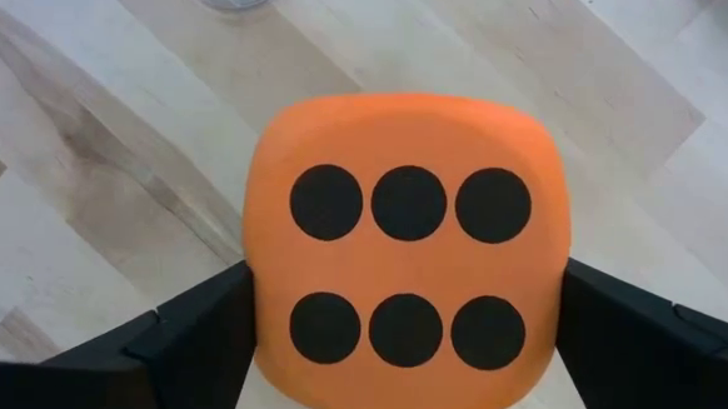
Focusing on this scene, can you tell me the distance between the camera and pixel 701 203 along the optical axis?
0.162m

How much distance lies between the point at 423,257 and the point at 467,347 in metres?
0.023

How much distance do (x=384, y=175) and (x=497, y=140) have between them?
26mm

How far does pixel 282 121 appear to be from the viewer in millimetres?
94

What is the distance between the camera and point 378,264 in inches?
3.56

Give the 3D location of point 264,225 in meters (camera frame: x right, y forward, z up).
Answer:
(-0.022, 0.092, -0.005)

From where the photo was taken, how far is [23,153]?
0.180 m

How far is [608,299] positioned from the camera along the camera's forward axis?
8.0 cm

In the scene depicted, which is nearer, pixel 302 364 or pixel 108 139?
pixel 302 364

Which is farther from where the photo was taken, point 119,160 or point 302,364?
point 119,160

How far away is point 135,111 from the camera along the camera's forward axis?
17.6cm

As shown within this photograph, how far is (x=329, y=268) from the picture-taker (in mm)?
91

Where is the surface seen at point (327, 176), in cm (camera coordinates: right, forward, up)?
(-0.8, 9.0, 0.6)

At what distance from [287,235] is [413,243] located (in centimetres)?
2.8

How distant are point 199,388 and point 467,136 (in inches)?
2.84

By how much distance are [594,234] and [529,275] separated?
96 millimetres

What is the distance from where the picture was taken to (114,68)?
0.176 m

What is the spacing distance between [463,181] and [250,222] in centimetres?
4.8

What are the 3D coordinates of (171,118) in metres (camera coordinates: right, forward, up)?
(-0.082, 0.175, 0.037)

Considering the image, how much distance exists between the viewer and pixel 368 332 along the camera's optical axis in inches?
3.59
